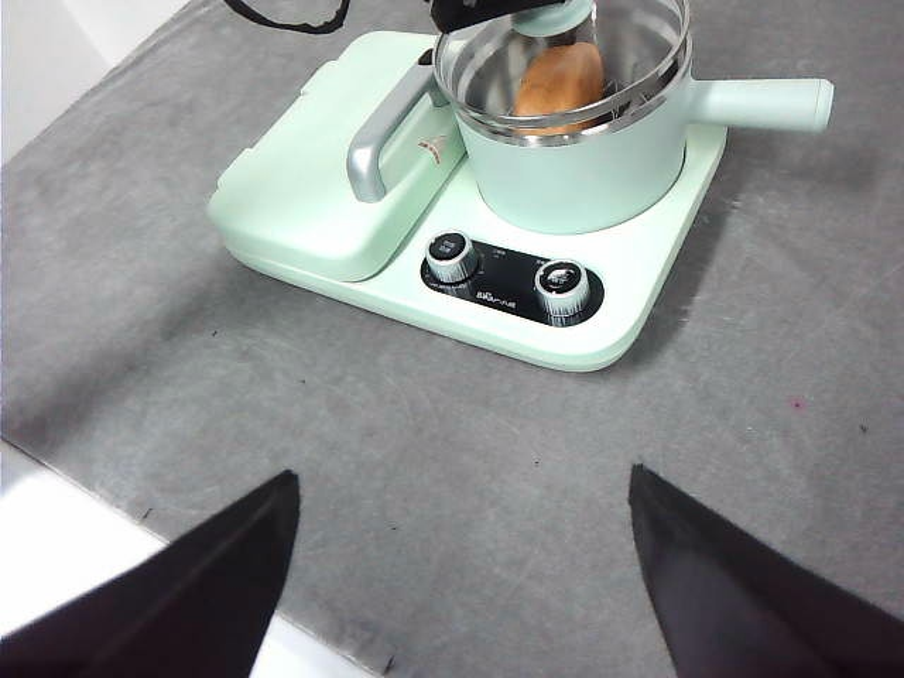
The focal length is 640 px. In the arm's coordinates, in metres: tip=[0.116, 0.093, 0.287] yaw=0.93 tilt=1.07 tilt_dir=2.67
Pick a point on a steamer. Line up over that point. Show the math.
Steamer: at (593, 170)
Going straight down, the gripper lands: below the picture
Error right in the picture ~ 0.038 m
Error up in the picture ~ 0.275 m
Picture right, in the arm's axes = (cos(yaw), sin(yaw)) = (cos(0.93), sin(0.93)) = (0.598, 0.802)
Picture up, in the arm's axes = (-sin(yaw), cos(yaw)) = (-0.802, 0.598)
Move = error right * picture right + error up * picture up = 0.038 * (0.598, 0.802) + 0.275 * (-0.802, 0.598) = (-0.198, 0.195) m
New position = tip + move = (0.116, 0.093) + (-0.198, 0.195) = (-0.082, 0.288) m
Distance to move = sqrt((-0.198)**2 + 0.195**2) = 0.278 m
Already lined up (within 0.02 m)? 0.278 >= 0.02, so no
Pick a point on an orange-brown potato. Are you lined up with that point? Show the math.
Orange-brown potato: at (558, 81)
Going straight down, the gripper lands: below the picture
Error right in the picture ~ 0.026 m
Error up in the picture ~ 0.330 m
Picture right, in the arm's axes = (cos(yaw), sin(yaw)) = (cos(0.93), sin(0.93)) = (0.598, 0.802)
Picture up, in the arm's axes = (-sin(yaw), cos(yaw)) = (-0.802, 0.598)
Move = error right * picture right + error up * picture up = 0.026 * (0.598, 0.802) + 0.330 * (-0.802, 0.598) = (-0.249, 0.218) m
New position = tip + move = (0.116, 0.093) + (-0.249, 0.218) = (-0.133, 0.311) m
Distance to move = sqrt((-0.249)**2 + 0.218**2) = 0.331 m
Lined up (within 0.02 m)? 0.331 >= 0.02, so no
